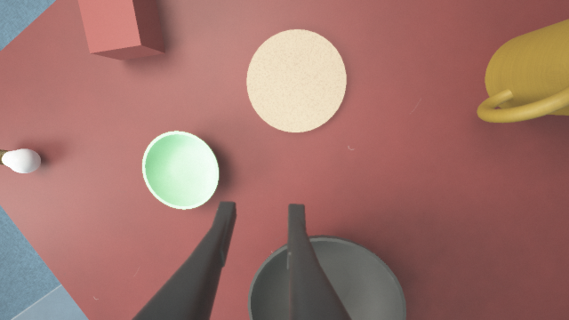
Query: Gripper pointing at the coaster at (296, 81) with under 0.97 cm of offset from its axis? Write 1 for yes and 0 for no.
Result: 0
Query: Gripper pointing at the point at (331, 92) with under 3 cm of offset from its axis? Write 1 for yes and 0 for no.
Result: 0
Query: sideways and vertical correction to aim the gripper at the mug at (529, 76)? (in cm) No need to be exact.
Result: 19 right, 3 up
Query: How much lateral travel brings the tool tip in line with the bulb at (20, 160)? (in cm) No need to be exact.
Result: 27 left
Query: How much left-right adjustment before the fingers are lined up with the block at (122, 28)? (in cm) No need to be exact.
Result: 14 left
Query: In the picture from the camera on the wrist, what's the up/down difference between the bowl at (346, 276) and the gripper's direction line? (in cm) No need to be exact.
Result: 18 down
